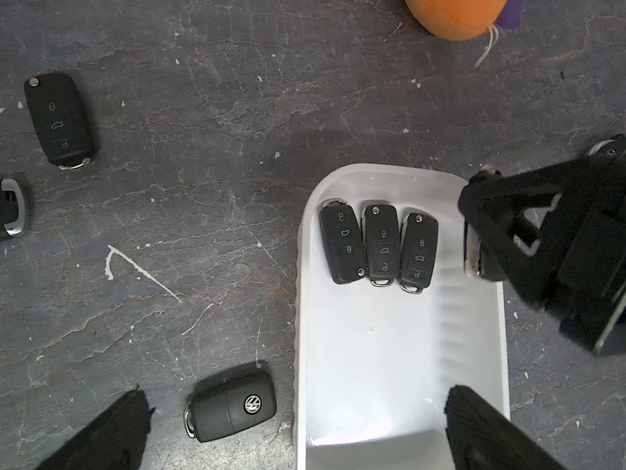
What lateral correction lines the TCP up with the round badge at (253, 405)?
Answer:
Just about 1.3 inches to the left.
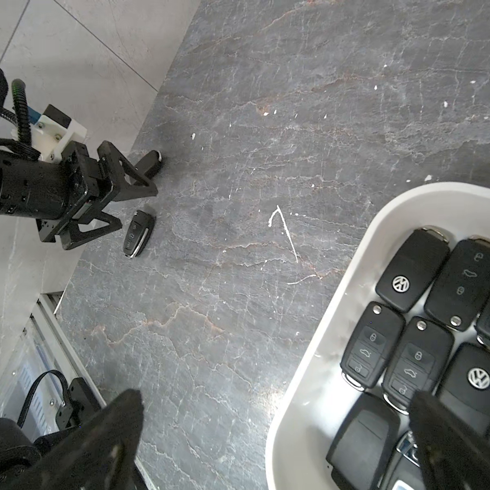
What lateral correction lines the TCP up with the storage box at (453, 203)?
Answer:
Just about 4.7 inches to the right.
